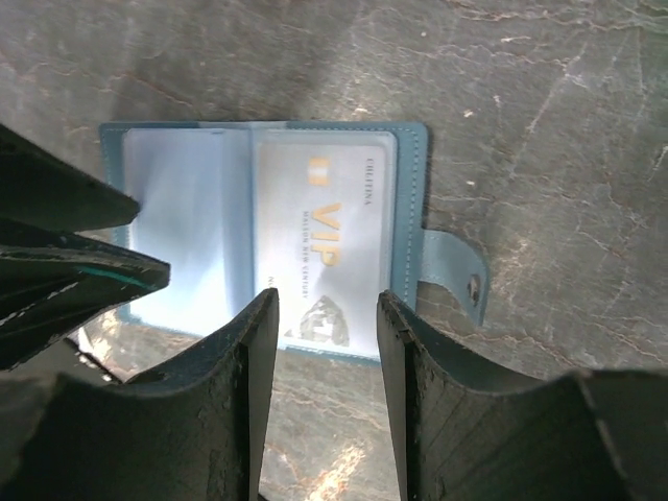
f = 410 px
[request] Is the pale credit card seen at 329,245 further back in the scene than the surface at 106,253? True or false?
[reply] true
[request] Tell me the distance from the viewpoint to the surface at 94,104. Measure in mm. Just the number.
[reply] 203
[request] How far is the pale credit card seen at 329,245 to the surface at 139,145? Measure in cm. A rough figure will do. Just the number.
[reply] 10
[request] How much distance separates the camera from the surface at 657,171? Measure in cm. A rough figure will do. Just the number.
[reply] 14
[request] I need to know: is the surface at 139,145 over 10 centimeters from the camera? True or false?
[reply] true
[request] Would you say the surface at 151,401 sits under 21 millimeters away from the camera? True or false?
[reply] false
